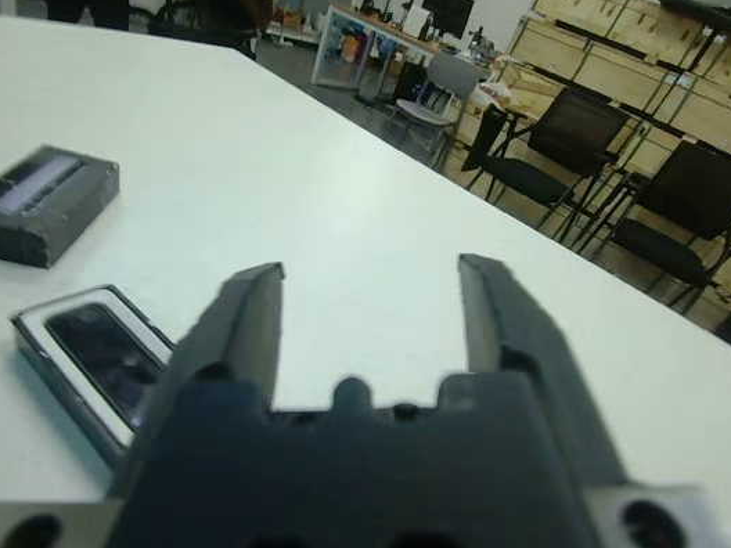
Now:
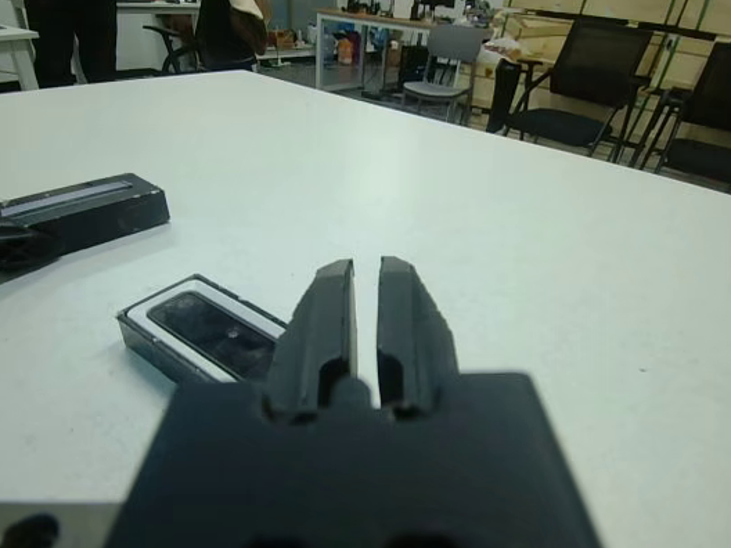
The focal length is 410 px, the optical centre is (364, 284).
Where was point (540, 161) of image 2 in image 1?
[492, 225]
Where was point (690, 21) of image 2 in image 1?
[665, 114]
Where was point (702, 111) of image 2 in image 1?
[655, 199]
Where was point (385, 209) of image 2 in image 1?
[332, 243]
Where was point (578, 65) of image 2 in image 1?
[557, 128]
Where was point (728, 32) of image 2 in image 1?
[695, 134]
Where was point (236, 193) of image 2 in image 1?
[186, 190]
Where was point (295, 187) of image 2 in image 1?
[249, 198]
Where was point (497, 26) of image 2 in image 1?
[496, 70]
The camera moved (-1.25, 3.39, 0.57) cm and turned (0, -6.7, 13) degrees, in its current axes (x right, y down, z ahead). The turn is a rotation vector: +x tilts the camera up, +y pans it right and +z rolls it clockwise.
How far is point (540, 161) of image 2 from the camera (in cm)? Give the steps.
In image 1: (492, 225)
Lens distortion: small
Corrected for the turn = (492, 225) rotated by (0, 6.7, -13) degrees = (529, 188)
Shift in y = 188 - 161 = 27 px
Pixels from centre = 188 - 284 = -96 px
Depth = (focal length × move down - pixels from centre × move ahead) / shift = (410 × 3.39 - (-96) × 0.57) / 27 = (1389.9 - (-54.72)) / 27 = 1444.62 / 27 = 53.5 cm
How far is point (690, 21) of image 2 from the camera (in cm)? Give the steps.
In image 1: (665, 114)
Lens distortion: too large to triangulate
Depth ≈ 229.2 cm
